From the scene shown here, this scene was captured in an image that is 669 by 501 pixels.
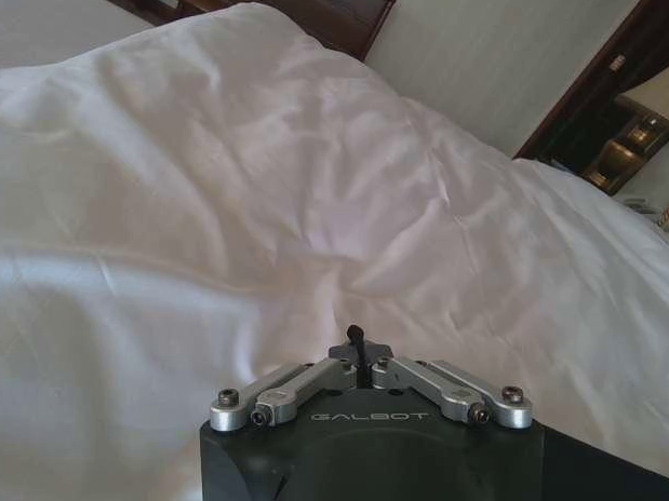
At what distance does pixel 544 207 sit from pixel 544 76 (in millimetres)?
2768

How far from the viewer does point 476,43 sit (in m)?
3.131

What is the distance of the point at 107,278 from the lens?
0.192m

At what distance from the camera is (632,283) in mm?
824

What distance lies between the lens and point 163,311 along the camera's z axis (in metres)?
0.209

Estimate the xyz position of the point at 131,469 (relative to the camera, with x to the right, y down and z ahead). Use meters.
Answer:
(-0.076, 0.082, 0.157)

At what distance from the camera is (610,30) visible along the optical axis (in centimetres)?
309.0

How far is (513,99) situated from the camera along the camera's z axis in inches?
131.99

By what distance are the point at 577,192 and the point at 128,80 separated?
4.463ft

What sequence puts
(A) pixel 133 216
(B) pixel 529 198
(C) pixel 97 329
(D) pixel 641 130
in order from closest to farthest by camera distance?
(C) pixel 97 329 < (A) pixel 133 216 < (B) pixel 529 198 < (D) pixel 641 130

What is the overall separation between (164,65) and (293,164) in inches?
7.23

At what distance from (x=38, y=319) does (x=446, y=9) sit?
345.0 cm

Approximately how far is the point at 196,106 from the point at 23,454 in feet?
1.255

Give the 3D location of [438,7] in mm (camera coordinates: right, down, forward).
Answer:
(729, -1713, 2997)

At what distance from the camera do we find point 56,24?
0.883 m

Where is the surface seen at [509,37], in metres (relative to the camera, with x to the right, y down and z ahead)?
(1.277, -1.556, 3.107)

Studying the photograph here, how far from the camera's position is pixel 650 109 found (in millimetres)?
2058

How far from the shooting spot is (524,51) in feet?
10.375

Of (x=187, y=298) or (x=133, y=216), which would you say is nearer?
(x=187, y=298)

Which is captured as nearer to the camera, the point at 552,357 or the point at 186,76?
the point at 552,357

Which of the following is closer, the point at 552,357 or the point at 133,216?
the point at 133,216

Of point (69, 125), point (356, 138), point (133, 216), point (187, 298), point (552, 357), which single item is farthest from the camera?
point (356, 138)

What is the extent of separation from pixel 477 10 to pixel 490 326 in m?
3.257
